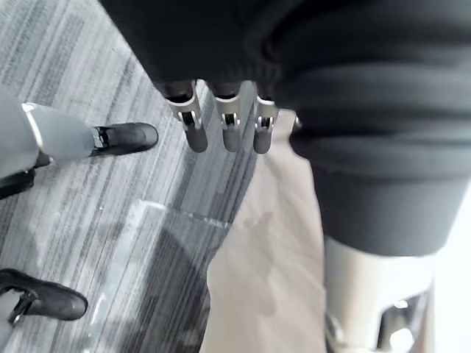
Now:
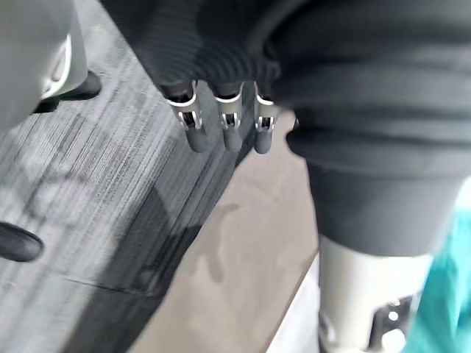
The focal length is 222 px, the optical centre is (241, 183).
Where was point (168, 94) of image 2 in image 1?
on the gripper
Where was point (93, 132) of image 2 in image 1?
hidden
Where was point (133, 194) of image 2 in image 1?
hidden
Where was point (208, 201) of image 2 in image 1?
hidden
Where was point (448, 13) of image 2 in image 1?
on the gripper
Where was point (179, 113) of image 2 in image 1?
on the gripper
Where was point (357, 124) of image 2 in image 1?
on the gripper
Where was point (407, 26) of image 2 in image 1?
on the gripper
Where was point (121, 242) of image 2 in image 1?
[186, 182]
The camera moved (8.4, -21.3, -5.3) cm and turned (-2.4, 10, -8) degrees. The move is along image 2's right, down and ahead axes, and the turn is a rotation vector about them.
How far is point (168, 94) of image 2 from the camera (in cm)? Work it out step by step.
Match in image 1: it moves with the camera, so can't triangulate
Depth by eye ≈ 11.4 cm
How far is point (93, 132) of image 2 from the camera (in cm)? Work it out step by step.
Match in image 1: hidden, so can't triangulate
Depth by eye ≈ 53.8 cm
